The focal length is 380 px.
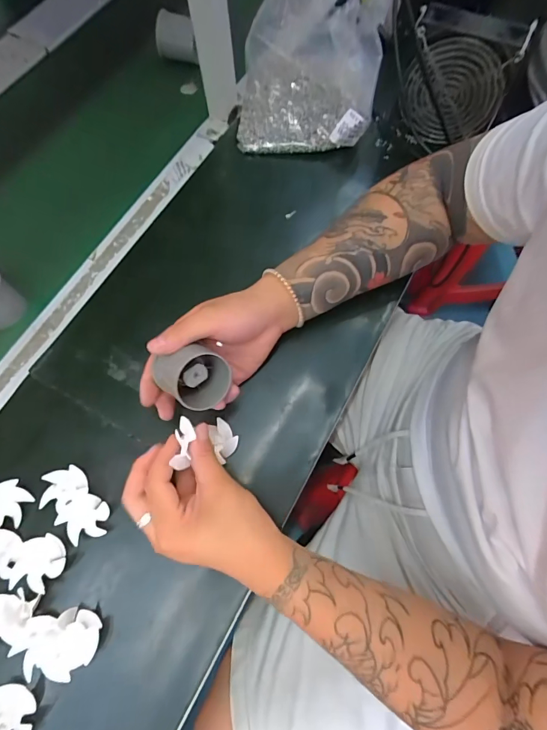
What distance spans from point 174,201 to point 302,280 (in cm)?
22.1

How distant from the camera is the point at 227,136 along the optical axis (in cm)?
51.0

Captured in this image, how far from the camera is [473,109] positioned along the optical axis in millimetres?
454

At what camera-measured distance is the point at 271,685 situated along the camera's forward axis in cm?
42.8

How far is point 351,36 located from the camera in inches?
17.41

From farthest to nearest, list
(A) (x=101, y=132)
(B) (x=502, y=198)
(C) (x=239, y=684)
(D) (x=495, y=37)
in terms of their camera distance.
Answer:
1. (A) (x=101, y=132)
2. (C) (x=239, y=684)
3. (D) (x=495, y=37)
4. (B) (x=502, y=198)

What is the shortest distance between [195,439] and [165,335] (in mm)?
91

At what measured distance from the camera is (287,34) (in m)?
0.502

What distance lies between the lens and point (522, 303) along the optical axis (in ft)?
0.971

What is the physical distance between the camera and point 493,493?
309mm

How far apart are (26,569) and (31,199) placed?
54.9 centimetres

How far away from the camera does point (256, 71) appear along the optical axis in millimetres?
528

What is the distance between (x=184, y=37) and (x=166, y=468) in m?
0.587

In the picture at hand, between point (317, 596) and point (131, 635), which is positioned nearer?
point (317, 596)

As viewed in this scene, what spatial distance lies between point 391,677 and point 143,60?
83.2cm

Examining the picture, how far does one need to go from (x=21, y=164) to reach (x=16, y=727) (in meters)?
0.676

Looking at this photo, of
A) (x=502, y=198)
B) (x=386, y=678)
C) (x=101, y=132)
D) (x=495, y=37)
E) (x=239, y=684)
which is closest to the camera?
(x=386, y=678)

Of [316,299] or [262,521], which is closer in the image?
[262,521]

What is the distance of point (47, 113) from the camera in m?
0.561

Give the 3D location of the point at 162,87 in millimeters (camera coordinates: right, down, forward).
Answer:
(-167, -418, 573)

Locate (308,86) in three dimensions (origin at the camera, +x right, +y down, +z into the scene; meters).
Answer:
(0.046, -0.372, 0.511)

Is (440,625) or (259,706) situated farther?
(259,706)

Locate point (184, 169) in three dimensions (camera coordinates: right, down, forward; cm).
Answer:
(-11.6, -25.4, 49.4)
